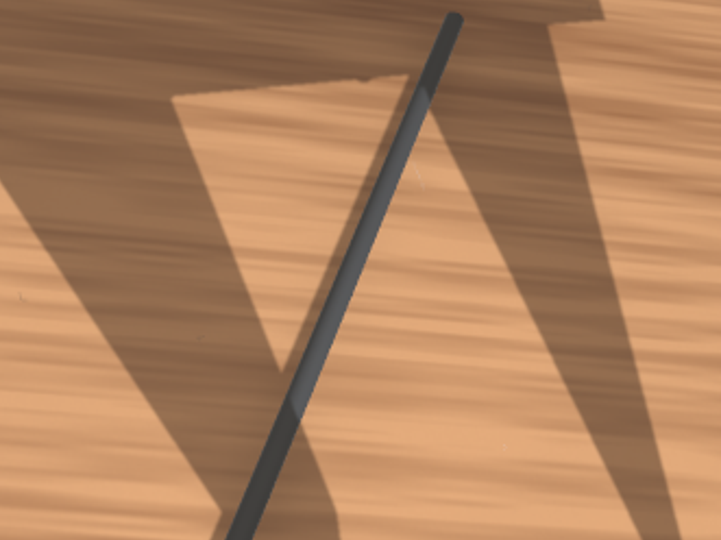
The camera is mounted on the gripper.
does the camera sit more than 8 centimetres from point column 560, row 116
yes
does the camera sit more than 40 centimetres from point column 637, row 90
no
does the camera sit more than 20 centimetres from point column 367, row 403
no
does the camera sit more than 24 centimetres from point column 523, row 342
no
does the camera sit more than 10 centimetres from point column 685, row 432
yes
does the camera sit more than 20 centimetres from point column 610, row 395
no
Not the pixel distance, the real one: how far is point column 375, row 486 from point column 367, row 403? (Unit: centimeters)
1.3
